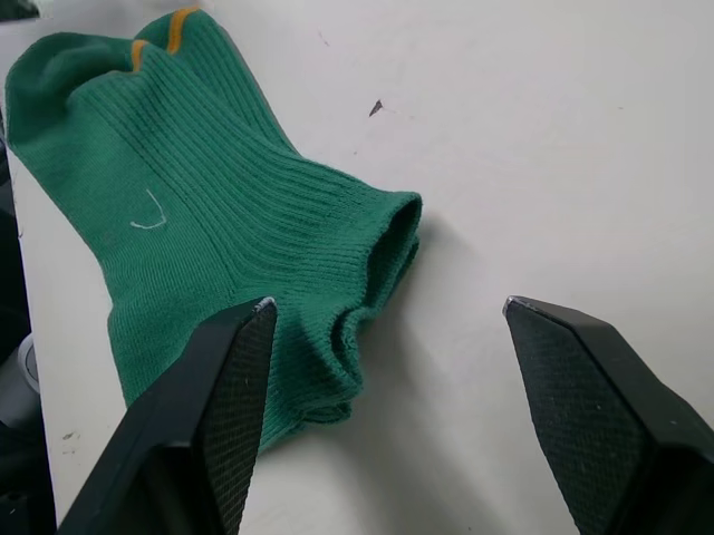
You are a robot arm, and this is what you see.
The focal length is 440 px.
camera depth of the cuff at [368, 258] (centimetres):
11.5
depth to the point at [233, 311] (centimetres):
8.5
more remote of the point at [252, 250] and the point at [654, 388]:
point at [252, 250]
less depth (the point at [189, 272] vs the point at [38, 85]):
point at [189, 272]
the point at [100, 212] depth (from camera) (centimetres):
17.3
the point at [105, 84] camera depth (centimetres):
19.1
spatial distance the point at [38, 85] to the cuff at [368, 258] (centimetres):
18.1
